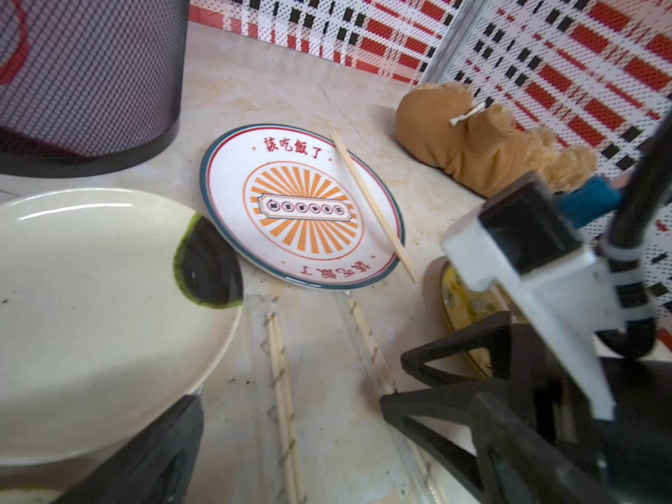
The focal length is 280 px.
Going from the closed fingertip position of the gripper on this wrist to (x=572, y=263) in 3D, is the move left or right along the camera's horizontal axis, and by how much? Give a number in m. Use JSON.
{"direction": "right", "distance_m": 0.087}

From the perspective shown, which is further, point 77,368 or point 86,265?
point 86,265

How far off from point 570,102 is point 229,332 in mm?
732

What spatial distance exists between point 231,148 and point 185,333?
16.9 cm

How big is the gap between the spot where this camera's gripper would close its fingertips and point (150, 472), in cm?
5.3

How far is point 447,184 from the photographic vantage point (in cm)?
45.8

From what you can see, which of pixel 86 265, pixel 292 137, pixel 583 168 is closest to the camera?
pixel 86 265

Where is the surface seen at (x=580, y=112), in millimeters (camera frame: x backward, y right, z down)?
(-551, 476, -255)

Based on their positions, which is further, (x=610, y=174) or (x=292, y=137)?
(x=610, y=174)

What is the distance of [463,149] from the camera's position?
1.367 ft

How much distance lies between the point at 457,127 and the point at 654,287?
1.524ft

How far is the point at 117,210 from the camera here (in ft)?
0.64

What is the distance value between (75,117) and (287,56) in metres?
0.40

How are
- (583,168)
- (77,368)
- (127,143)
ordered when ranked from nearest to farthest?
(77,368) < (127,143) < (583,168)

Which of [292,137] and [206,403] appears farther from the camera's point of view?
[292,137]

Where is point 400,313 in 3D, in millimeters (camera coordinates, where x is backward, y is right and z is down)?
(-261, 60, 53)

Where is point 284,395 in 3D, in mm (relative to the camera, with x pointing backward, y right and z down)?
(-179, -32, 84)

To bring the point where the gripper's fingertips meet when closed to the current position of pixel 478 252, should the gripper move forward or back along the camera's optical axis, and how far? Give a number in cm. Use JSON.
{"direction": "forward", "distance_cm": 2.4}

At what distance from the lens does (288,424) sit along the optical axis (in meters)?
0.17

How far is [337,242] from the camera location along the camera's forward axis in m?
0.27

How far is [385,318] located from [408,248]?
0.10 metres

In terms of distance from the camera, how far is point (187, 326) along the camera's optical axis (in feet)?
0.58

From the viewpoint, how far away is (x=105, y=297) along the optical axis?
168mm

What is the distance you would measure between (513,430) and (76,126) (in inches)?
11.01

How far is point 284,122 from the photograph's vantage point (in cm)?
36.9

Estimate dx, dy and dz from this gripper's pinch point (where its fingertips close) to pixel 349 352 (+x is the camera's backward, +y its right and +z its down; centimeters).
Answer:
(-12.1, 1.1, 2.2)

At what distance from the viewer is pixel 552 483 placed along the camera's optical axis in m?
0.06
